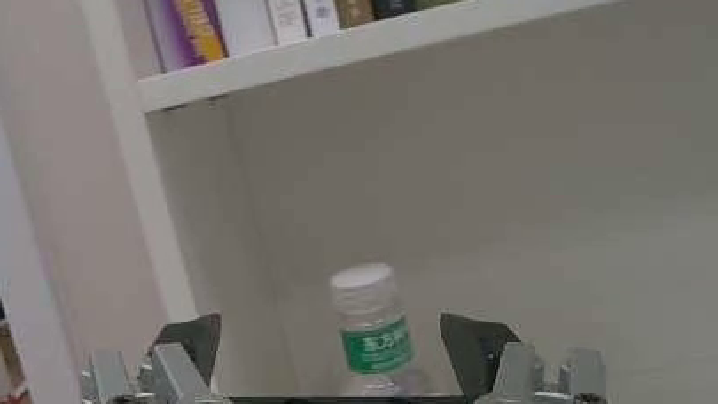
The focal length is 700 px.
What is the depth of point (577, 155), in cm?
59.7
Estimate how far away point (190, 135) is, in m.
0.47
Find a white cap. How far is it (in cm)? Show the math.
Pixel: (362, 289)
Edge pixels: (331, 295), (394, 283)
Span in pixels = sqrt((394 - 331)**2 + (295 - 283)**2) = 64 px
Real span ~ 3.8 cm
Depth = focal length * real span / span in pixels = 700 * 3.8 / 64 = 41.6 cm
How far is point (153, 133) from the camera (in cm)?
39.0
